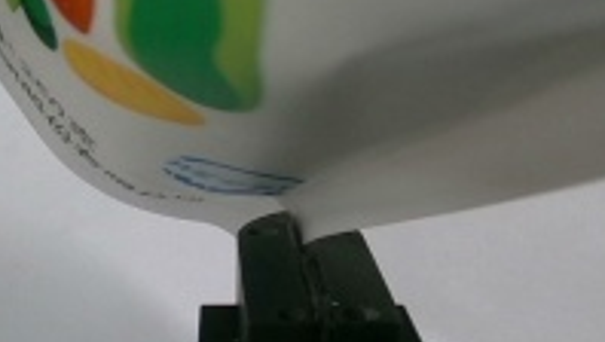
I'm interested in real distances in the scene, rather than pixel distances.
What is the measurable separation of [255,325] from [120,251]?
0.155m

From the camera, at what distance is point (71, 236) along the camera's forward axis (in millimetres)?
233

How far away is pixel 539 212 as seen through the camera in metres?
0.202

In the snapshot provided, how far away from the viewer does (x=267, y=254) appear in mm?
93

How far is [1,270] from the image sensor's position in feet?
0.738

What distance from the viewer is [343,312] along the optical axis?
8.0 cm

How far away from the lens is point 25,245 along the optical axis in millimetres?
233

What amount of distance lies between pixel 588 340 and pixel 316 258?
0.105m

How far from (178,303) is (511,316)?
0.313 ft

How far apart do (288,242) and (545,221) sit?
126 millimetres

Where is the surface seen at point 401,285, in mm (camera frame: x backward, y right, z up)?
(-191, 28, -33)

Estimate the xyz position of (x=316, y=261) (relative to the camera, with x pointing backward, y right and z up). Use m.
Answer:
(-0.093, 0.002, -0.013)

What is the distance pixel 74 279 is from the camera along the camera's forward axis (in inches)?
8.46

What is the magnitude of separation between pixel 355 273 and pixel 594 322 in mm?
108

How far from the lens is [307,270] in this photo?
9.1 centimetres

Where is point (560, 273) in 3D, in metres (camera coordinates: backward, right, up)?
(-0.184, 0.069, -0.028)

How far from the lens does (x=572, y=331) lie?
17.0 cm

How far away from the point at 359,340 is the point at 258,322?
1.2 centimetres
